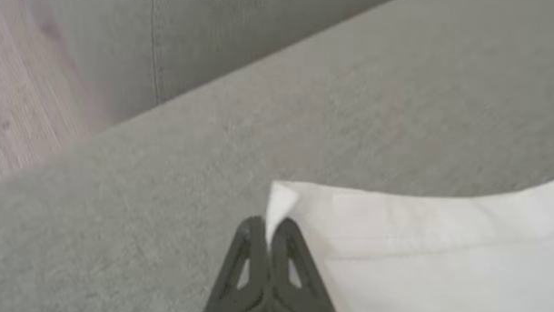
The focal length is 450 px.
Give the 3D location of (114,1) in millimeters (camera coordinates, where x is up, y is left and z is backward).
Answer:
(107, 113, -314)

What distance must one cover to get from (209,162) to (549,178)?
122mm

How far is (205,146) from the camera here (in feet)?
0.58

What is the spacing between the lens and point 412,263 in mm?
132

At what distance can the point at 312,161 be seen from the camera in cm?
16.7

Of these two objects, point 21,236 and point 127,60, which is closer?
point 21,236

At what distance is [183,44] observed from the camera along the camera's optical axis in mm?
315

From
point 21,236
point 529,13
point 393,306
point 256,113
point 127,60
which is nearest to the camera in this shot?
point 393,306

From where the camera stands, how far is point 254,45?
32.7 cm

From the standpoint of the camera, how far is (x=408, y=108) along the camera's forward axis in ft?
0.60

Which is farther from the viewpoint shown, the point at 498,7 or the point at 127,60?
the point at 127,60

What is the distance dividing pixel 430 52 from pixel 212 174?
114 mm

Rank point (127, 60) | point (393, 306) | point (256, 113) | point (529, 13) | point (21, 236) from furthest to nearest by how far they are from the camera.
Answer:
point (127, 60) → point (529, 13) → point (256, 113) → point (21, 236) → point (393, 306)

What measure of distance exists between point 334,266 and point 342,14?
0.26 m

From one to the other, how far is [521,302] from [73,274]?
138 mm

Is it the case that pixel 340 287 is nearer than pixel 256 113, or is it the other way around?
pixel 340 287

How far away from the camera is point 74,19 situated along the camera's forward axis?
0.36 meters

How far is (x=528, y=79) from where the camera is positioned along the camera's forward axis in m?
0.19

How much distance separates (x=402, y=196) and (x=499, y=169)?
3.7 cm

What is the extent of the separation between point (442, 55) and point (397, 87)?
31mm

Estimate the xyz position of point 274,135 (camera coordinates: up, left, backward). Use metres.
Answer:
(0.008, 0.001, -0.177)

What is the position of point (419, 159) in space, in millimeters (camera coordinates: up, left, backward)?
(-1, -52, -164)

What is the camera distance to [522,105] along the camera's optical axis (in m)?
0.18
